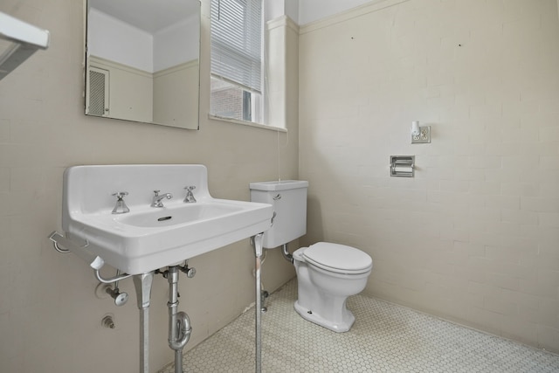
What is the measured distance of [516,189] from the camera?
1.50 meters

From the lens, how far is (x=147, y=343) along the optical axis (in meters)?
0.75

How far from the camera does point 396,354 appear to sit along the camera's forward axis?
1.44 metres

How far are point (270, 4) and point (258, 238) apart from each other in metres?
1.97

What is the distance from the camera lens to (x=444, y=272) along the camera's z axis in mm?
1735

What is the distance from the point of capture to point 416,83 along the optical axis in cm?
176

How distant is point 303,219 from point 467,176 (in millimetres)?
1114

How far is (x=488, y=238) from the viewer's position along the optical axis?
5.21 ft

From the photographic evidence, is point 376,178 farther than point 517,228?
Yes

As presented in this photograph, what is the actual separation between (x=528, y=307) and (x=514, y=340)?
0.72ft

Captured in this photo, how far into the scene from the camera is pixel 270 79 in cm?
217

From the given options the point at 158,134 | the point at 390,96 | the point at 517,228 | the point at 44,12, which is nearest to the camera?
the point at 44,12

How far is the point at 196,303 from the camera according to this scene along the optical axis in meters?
1.47

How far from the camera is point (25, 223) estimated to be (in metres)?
0.91

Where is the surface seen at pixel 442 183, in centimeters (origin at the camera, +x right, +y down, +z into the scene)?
(106, -2, 170)

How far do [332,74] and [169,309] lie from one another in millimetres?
1948

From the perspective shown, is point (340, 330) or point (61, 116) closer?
point (61, 116)

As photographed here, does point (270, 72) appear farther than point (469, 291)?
Yes

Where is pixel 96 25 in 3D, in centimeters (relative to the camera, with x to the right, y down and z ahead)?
(-73, -64, 104)

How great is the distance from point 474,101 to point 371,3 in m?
1.01

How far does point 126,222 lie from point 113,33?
79cm

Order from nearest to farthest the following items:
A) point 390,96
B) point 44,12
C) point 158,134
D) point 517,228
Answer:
point 44,12 < point 158,134 < point 517,228 < point 390,96

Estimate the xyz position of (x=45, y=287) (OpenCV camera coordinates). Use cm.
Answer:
(-86, 37, 96)
